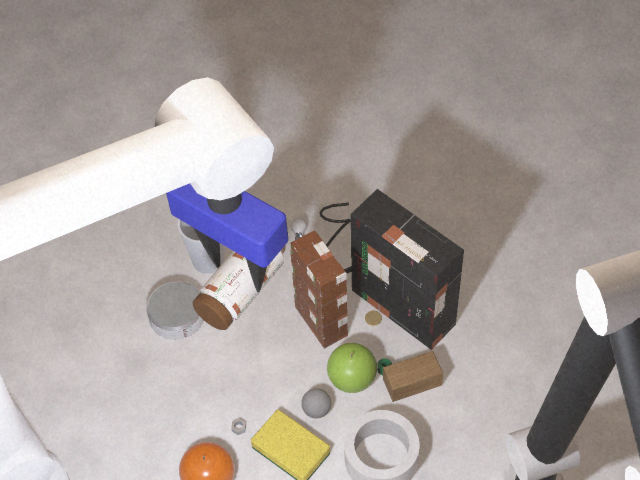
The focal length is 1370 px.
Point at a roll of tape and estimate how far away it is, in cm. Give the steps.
Location: (381, 426)
Edge pixels: (344, 445), (418, 445)
Span in pixels = 418 − 344 = 74 px
True span ≈ 10.2 cm
Distance = focal length × true span ÷ span in pixels = 1370 × 10.2 ÷ 74 = 188.8 cm
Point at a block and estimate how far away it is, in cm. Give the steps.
Location: (412, 376)
Edge pixels: (385, 385), (440, 367)
Span in pixels = √((440 − 385)² + (385 − 367)²) = 58 px
True span ≈ 8.3 cm
Distance = focal length × true span ÷ span in pixels = 1370 × 8.3 ÷ 58 = 196.1 cm
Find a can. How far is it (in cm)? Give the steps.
Location: (173, 310)
Edge pixels: (169, 282), (178, 338)
Span in pixels = √((178 − 169)² + (338 − 282)²) = 57 px
True span ≈ 8.8 cm
Distance = focal length × true span ÷ span in pixels = 1370 × 8.8 ÷ 57 = 211.5 cm
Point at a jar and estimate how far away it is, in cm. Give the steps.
Location: (230, 291)
Edge pixels: (220, 267), (255, 296)
Span in pixels = √((255 − 220)² + (296 − 267)²) = 45 px
True span ≈ 6.1 cm
Distance = focal length × true span ÷ span in pixels = 1370 × 6.1 ÷ 45 = 185.7 cm
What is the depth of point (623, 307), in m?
1.276
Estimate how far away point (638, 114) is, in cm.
224.1
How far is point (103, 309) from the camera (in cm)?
206.7
